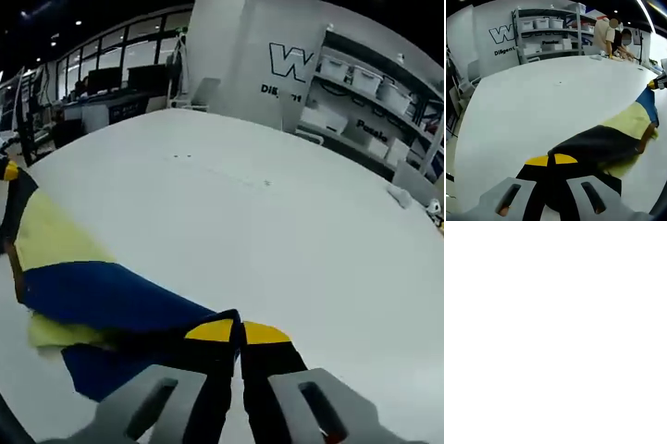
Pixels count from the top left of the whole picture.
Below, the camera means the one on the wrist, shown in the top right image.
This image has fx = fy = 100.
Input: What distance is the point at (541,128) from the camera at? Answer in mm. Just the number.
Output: 247
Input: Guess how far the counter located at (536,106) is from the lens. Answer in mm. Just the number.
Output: 319
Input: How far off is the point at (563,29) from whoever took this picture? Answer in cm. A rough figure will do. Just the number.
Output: 164
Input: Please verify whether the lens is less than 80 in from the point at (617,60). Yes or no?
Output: yes
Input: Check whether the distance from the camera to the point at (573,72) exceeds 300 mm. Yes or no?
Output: yes
